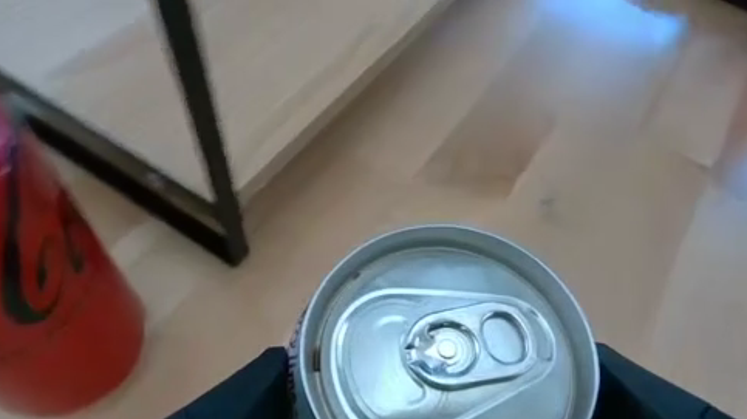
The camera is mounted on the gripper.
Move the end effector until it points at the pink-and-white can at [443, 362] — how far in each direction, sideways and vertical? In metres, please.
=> Slide 0.004 meters to the right and 0.012 meters up.
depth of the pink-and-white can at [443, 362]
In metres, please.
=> The camera is 0.087 meters from the pink-and-white can at [443, 362].
